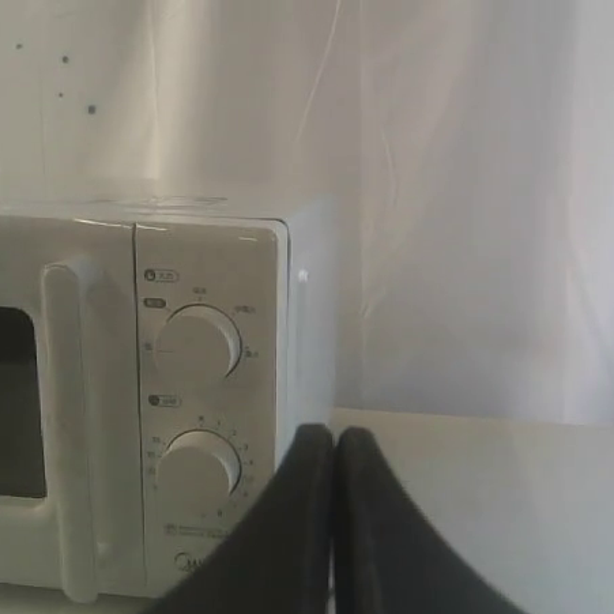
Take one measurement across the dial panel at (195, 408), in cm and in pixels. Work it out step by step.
True span ≈ 8.0 cm
Opposite edges: (141, 409), (283, 408)
Apparent span = √((283 - 141)² + (409 - 408)²) = 142 px
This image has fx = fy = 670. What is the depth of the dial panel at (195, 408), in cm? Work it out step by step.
Distance from the camera = focal length × true span / apparent span = 670 × 8.0 / 142 = 37.7 cm
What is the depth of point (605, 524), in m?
0.56
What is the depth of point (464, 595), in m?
0.07
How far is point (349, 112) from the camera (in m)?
0.74
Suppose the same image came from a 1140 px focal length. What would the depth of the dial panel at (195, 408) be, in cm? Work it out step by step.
Distance from the camera = focal length × true span / apparent span = 1140 × 8.0 / 142 = 64.2 cm
